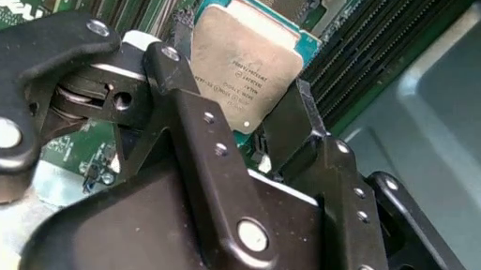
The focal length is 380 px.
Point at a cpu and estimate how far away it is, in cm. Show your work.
Location: (249, 64)
Endpoints: (193, 31), (286, 90)
Apparent span = sqrt((286 - 193)^2 + (90 - 31)^2) = 110 px
True span ≈ 4.0 cm
Distance = focal length * true span / apparent span = 380 * 4.0 / 110 = 13.8 cm
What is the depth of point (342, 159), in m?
0.11
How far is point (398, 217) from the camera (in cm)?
10.2
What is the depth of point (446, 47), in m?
0.19
